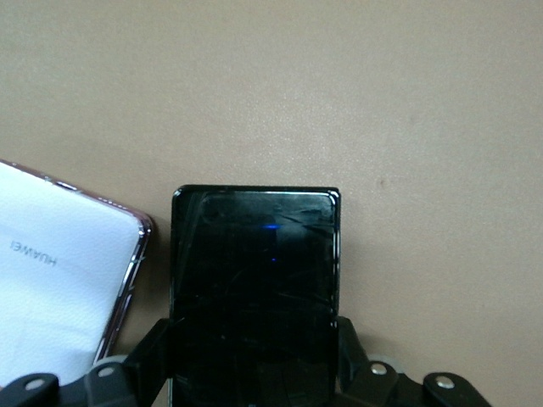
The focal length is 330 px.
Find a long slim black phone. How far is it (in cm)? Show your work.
Pixel: (255, 249)
Opposite edges: (170, 296), (338, 296)
Size in pixels = 338 - 170 = 168 px
True size: about 6.7 cm
Depth = focal length * true size / size in pixels = 330 * 6.7 / 168 = 13.2 cm
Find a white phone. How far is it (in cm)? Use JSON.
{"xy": [72, 245], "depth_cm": 13.0}
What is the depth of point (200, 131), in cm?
14.5
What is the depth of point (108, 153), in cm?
14.5
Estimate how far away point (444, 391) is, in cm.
9.7
